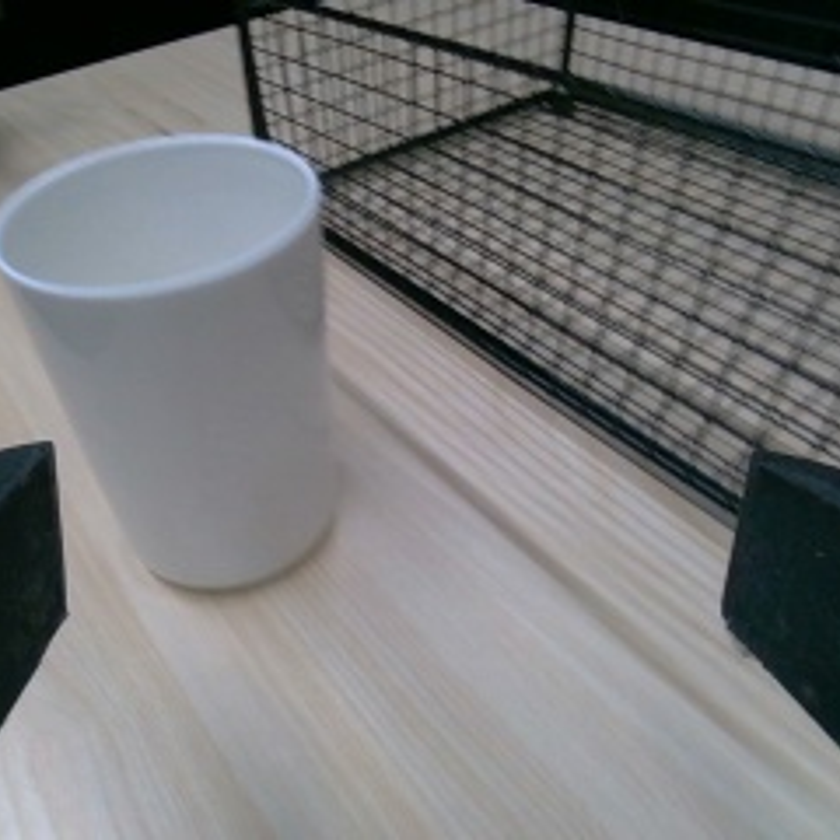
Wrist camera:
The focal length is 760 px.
Q1. 4.1 centimeters wide hole, the cup pass or not
Write 1 for yes and 0 for no.
A1. 0

Q2. How long is the cup please? Roughly is fine.
A2. 12 centimeters.

